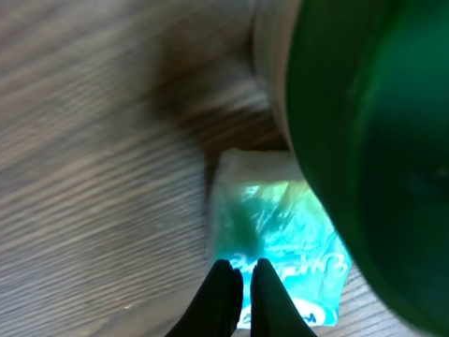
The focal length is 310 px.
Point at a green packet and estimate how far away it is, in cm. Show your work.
Location: (272, 223)
Opposite edges: (211, 240), (337, 235)
Apparent size = sqrt((337 - 211)**2 + (240 - 235)**2) = 126 px
Actual size ~ 4.3 cm
Depth = focal length * actual size / apparent size = 310 * 4.3 / 126 = 10.6 cm
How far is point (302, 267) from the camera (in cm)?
10.5
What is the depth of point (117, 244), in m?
0.136
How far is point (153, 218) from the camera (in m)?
0.130
